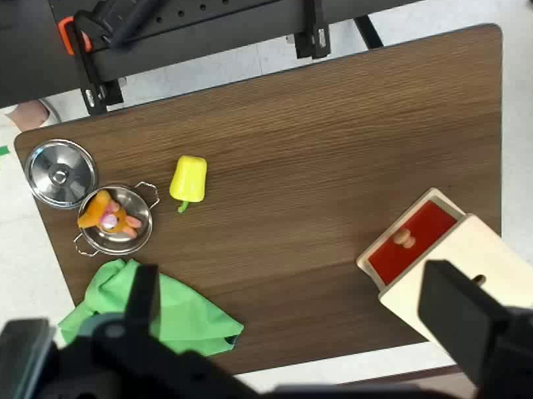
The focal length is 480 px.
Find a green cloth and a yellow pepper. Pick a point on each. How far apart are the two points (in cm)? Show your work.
Green cloth: at (191, 318), depth ≈ 70.7 cm
Yellow pepper: at (189, 178), depth ≈ 59.7 cm
Gap across the image ≈ 19.5 cm
Depth gap = 70.7 − 59.7 = 11.0 cm
Straight-line distance = √(gap across the image² + depth gap²) = √(19.5² + 11.0²) = 22.4 cm
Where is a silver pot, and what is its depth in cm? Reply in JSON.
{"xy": [139, 207], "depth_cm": 65.9}
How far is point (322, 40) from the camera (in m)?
0.63
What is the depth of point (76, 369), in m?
0.11
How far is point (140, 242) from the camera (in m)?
0.68
